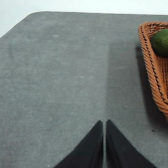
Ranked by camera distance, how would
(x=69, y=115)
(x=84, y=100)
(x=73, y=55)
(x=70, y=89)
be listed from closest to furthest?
(x=69, y=115)
(x=84, y=100)
(x=70, y=89)
(x=73, y=55)

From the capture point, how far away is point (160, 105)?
221 mm

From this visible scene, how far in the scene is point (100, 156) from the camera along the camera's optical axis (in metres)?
0.105

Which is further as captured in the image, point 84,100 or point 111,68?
point 111,68

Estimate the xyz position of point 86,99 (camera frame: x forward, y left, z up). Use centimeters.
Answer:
(32.8, -0.4, -2.4)

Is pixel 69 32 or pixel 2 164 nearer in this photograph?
pixel 2 164

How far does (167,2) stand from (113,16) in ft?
0.594

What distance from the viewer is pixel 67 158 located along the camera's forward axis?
0.276ft

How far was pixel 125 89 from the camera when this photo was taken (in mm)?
345

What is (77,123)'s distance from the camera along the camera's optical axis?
0.941ft

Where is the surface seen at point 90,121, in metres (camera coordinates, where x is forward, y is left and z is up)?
(0.289, -0.009, -0.051)

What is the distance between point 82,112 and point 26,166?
10.1cm

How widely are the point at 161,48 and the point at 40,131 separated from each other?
0.887ft

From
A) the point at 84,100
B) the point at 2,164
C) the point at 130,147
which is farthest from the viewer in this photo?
the point at 84,100

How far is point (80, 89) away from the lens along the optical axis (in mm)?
348

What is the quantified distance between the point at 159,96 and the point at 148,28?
0.776ft

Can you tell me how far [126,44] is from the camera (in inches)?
19.17

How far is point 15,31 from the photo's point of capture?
0.579m

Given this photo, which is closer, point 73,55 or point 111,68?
point 111,68

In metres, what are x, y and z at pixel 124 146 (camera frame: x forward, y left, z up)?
(0.090, -0.017, -0.027)

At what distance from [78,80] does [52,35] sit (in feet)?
0.738

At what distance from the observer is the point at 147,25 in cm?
42.4
